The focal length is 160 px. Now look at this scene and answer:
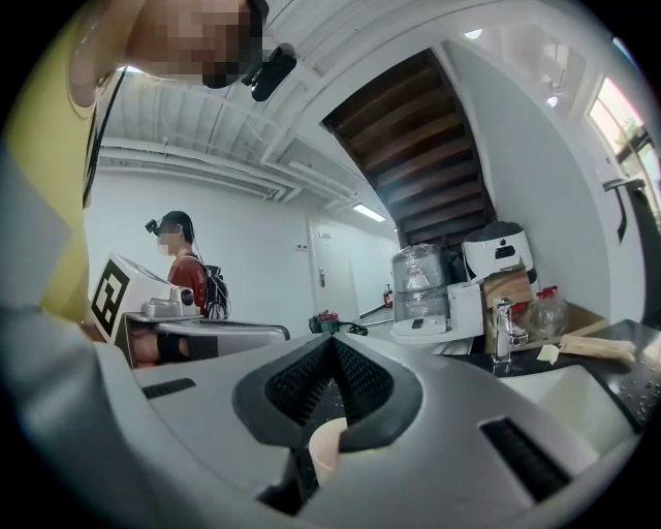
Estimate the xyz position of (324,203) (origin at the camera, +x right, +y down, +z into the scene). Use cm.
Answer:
(-15.5, -119.4, 310.7)

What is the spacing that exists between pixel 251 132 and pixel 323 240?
2.097m

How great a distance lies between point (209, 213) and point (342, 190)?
2.101 m

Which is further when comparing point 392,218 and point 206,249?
point 392,218

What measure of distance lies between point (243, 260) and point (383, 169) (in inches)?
83.31

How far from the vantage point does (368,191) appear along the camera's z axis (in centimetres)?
302.8

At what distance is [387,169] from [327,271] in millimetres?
1951

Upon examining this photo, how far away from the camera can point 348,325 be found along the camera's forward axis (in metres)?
2.522

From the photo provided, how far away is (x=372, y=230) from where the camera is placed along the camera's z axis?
175.87 inches

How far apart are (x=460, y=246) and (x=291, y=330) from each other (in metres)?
2.769

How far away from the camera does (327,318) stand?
2.200m

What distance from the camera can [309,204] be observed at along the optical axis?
2901mm

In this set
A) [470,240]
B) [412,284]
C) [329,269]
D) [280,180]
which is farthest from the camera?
[329,269]

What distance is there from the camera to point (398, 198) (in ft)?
6.106

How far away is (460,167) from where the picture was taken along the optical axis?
1304 millimetres

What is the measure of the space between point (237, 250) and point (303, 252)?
1064mm

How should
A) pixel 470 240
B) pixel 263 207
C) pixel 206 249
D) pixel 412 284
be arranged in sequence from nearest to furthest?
1. pixel 470 240
2. pixel 412 284
3. pixel 206 249
4. pixel 263 207

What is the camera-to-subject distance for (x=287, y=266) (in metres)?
2.348

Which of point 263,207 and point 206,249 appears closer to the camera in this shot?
point 206,249

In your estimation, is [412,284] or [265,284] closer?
[412,284]

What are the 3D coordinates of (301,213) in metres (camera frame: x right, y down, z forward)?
(-0.566, -0.859, 2.727)

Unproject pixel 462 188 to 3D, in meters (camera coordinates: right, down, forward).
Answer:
(1.577, -0.878, 1.472)

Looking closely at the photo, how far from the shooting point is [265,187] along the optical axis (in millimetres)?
2142
